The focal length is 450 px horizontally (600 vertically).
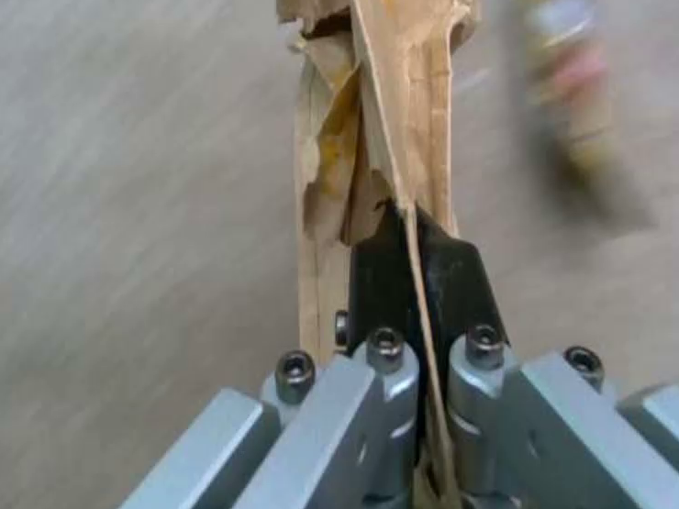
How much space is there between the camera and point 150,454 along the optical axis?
0.659 ft

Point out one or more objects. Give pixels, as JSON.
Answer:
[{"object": "bag", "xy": [382, 38]}]

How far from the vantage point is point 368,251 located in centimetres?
12.5

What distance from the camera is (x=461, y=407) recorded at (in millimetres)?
94

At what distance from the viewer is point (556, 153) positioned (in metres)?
0.331

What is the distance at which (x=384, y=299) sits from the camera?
0.363 feet

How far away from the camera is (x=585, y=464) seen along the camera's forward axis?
0.067 m

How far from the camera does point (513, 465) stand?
86mm

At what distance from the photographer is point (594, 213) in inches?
12.73
